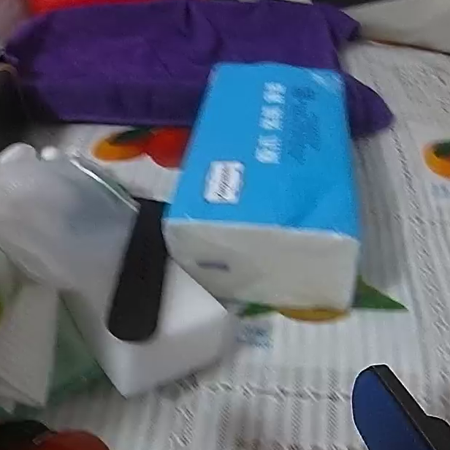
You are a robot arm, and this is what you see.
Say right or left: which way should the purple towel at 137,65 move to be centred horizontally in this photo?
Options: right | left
right
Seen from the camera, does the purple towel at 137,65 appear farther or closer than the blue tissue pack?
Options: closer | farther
farther
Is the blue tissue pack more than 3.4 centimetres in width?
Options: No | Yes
Yes
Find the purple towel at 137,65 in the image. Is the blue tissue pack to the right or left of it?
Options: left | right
right
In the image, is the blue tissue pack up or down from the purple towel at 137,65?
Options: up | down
down
